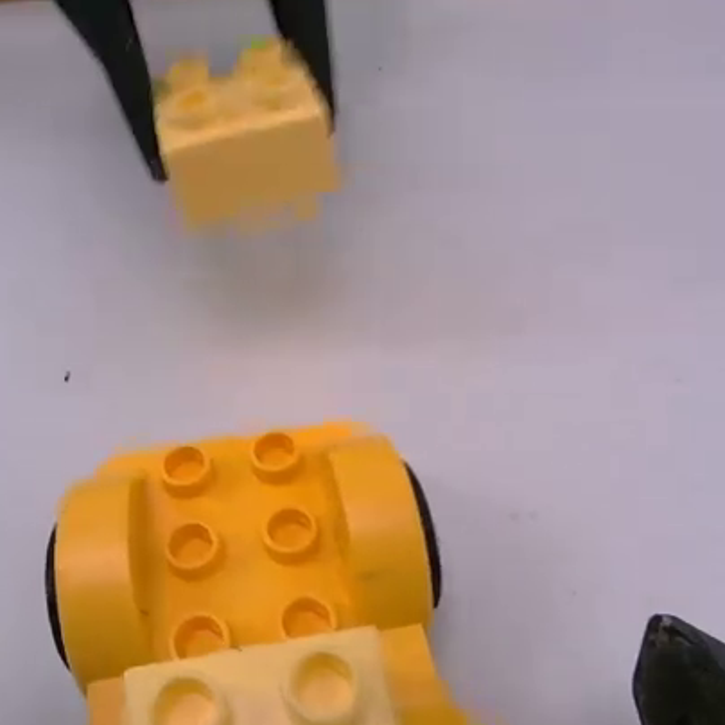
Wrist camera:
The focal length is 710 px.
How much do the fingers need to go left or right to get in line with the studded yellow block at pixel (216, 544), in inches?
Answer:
0.5 inches to the left
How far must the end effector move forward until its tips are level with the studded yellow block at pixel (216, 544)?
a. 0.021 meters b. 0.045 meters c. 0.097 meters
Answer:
a.
